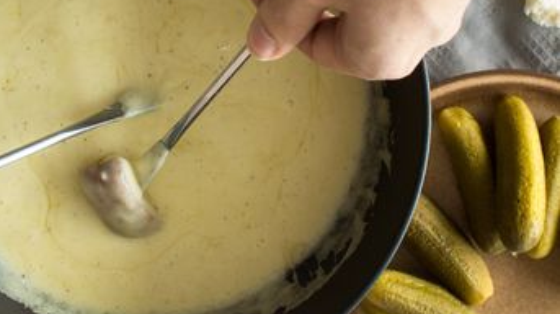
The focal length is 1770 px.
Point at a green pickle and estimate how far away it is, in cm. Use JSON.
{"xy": [520, 175], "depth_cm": 85.6}
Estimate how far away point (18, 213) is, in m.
0.840
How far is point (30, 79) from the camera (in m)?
0.824
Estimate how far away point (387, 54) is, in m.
0.697
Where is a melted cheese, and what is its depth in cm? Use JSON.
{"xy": [102, 46], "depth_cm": 82.6}
